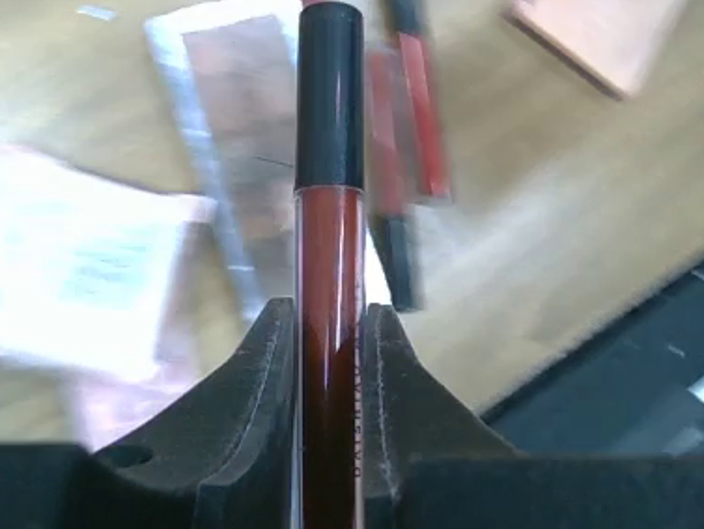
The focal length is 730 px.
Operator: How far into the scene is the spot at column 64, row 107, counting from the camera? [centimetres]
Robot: 25.5 centimetres.
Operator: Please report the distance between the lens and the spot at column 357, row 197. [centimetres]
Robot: 13.7 centimetres.
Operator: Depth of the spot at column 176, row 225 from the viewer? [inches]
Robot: 10.0 inches.
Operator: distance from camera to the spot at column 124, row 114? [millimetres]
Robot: 261 millimetres.
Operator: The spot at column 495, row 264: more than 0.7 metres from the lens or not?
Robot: No.
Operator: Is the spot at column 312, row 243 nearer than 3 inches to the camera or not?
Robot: No.
